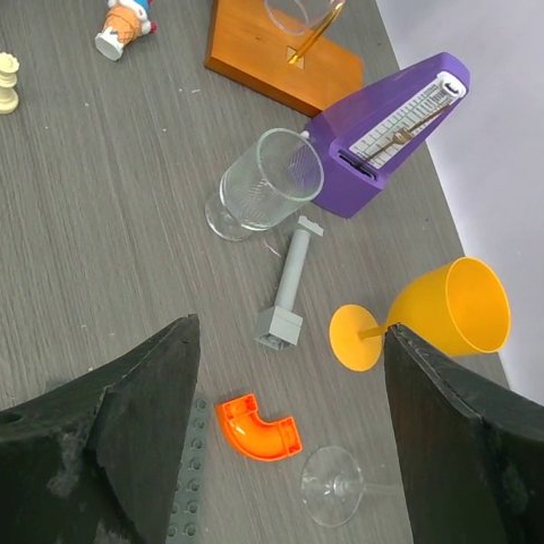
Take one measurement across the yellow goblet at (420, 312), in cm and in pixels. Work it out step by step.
True size: about 18.4 cm
Endpoints: (330, 326), (507, 300)
Size in pixels = sqrt((507 - 330)^2 + (326 - 300)^2) = 179 px
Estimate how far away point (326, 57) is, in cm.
62.8
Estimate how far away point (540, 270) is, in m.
0.654
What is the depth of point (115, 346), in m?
0.399
